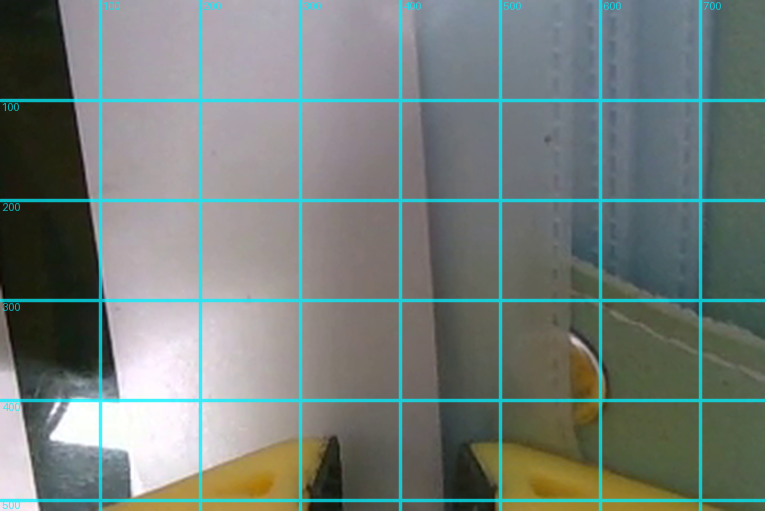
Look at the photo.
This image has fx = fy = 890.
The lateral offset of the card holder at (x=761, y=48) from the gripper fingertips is 3.2 centimeters to the right.
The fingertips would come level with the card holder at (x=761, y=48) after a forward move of 0.8 centimeters.
